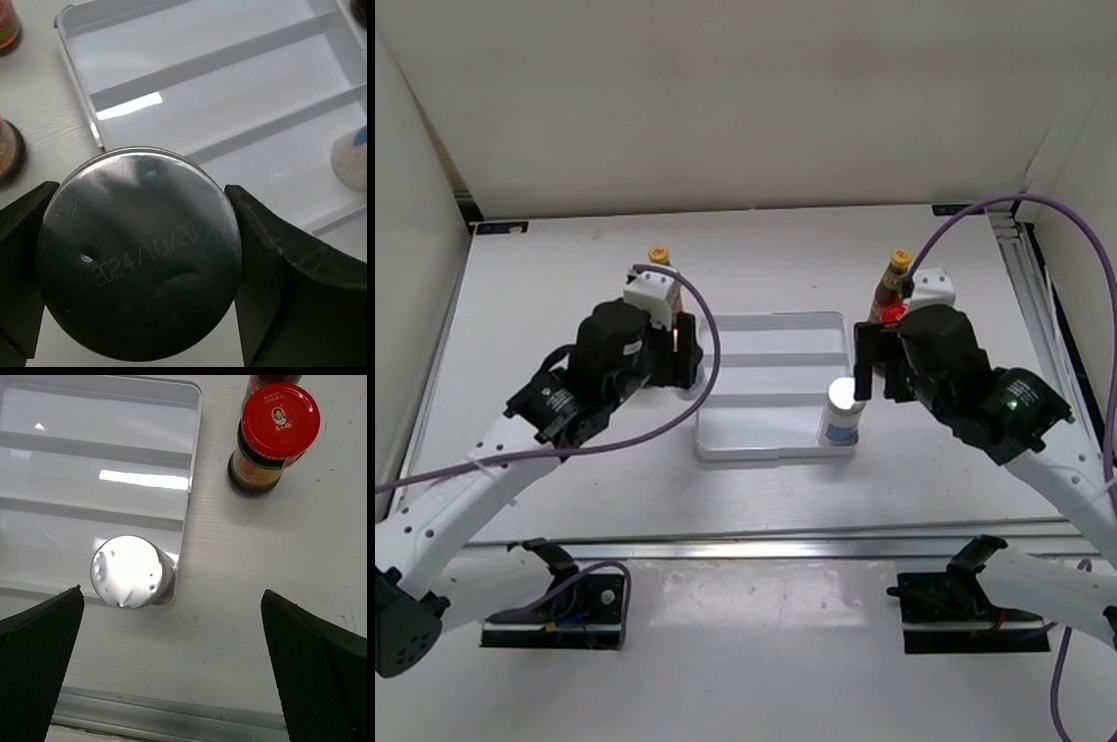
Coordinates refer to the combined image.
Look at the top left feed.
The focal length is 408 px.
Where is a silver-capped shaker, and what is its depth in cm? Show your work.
Location: (139, 252)
Endpoints: (64, 329), (212, 181)
Apparent size = √((212 - 64)² + (329 - 181)²) = 209 px
Real size ≈ 5.6 cm
Depth = focal length · real size / apparent size = 408 · 5.6 / 209 = 10.9 cm
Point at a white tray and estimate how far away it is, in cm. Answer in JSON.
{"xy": [247, 92], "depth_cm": 40.4}
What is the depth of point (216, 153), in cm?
38.6
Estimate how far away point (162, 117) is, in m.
0.388
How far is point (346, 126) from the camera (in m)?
0.411
